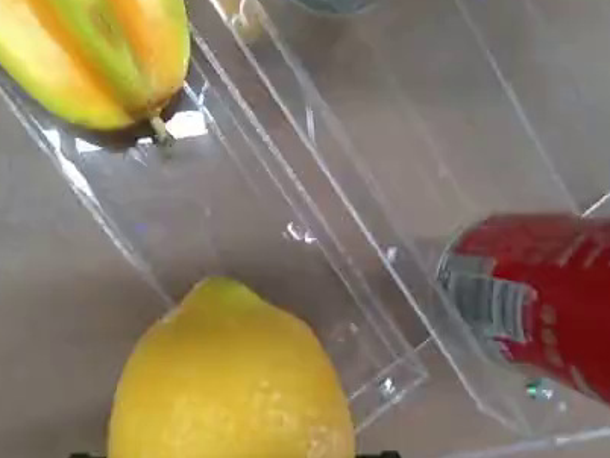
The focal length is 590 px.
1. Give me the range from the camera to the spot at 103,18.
Close to 193 millimetres.
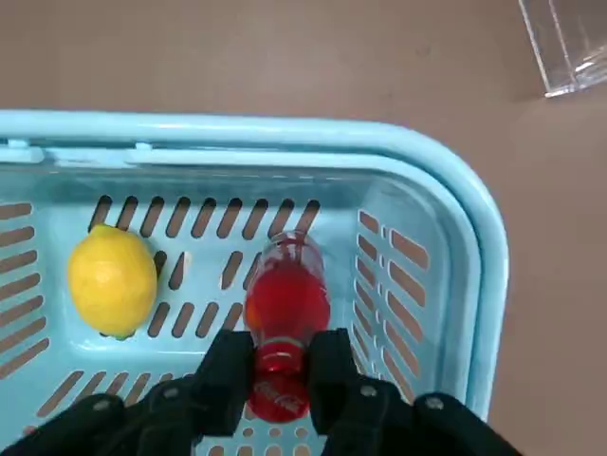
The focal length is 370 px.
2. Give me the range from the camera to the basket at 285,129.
Close to 126 millimetres.
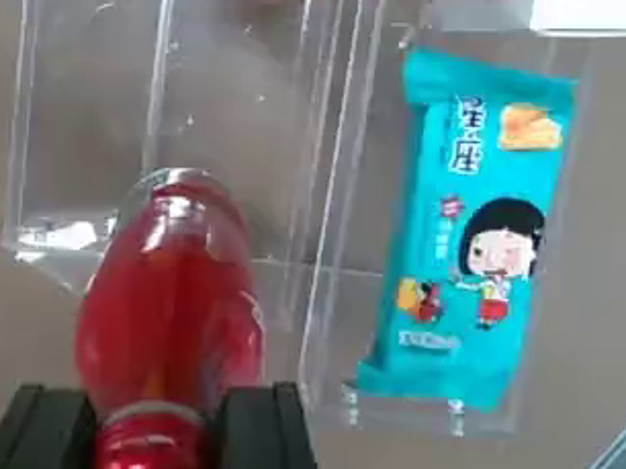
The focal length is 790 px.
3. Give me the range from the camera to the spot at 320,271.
Close to 464 millimetres.
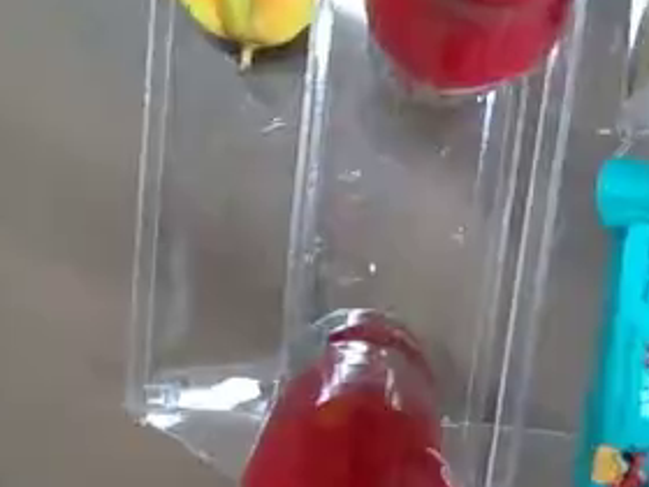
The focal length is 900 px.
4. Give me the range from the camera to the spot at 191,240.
Close to 421 millimetres.
